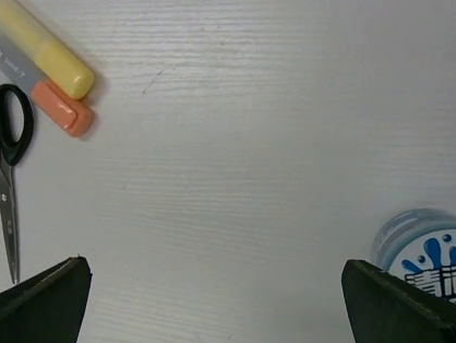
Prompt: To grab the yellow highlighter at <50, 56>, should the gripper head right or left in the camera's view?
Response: left

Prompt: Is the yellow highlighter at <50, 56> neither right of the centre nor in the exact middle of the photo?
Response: yes

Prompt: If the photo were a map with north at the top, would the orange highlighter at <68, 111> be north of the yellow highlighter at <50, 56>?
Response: no

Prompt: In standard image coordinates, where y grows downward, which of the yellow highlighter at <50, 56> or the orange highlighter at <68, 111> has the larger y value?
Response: the orange highlighter

